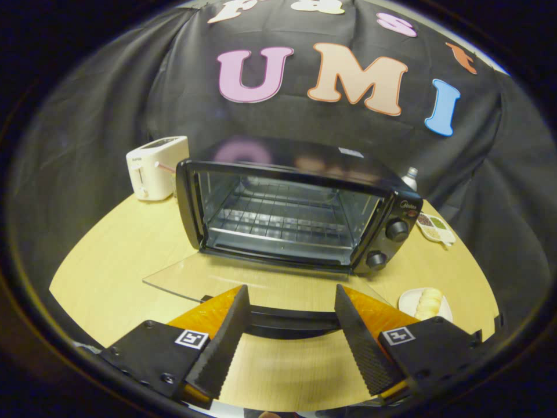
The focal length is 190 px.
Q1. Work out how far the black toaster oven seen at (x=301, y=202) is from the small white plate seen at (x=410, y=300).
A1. I get 32.1 centimeters.

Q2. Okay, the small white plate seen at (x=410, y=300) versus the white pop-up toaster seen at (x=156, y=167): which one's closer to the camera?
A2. The small white plate, by the look of it.

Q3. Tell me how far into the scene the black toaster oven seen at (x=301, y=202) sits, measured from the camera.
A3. It's roughly 41.6 centimeters from the lens.

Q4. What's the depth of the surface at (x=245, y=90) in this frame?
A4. Around 54.3 centimeters.

